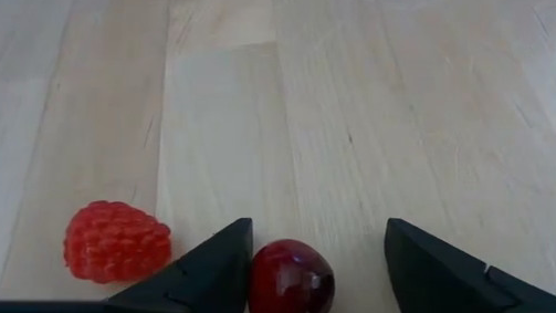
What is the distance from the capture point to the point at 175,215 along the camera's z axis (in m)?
0.112

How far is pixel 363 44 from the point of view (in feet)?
0.459

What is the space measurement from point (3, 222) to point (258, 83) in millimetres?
96

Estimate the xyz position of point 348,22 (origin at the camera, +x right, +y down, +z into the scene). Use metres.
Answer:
(0.029, -0.054, 0.146)

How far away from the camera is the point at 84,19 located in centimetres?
15.7

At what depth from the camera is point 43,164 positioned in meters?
0.124

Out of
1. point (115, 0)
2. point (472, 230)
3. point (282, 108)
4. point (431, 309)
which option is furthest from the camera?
point (115, 0)

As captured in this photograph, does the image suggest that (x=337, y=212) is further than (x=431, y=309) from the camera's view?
Yes

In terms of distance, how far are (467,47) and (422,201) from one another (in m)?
0.068

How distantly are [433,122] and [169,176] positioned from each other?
0.091 m

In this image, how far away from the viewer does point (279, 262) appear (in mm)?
88

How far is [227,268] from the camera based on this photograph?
0.076 m

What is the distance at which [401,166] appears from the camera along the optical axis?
0.377ft

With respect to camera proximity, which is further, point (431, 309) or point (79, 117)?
point (79, 117)

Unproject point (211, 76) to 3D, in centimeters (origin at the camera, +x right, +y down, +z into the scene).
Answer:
(-2.5, -3.0, 13.7)

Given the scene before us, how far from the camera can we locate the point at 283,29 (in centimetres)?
14.6

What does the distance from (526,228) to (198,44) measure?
13.2 cm

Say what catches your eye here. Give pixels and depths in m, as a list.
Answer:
- red raspberry (116, 241): 0.090 m
- dark red cherry-like berry (291, 290): 0.085 m
